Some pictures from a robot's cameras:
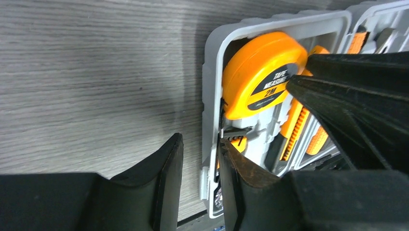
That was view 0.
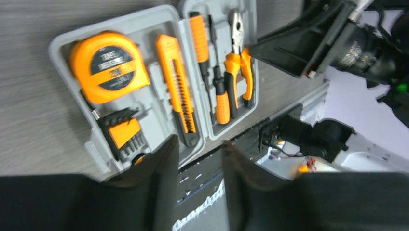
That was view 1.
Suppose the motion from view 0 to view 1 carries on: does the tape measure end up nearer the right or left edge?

left

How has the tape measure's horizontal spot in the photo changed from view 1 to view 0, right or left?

right

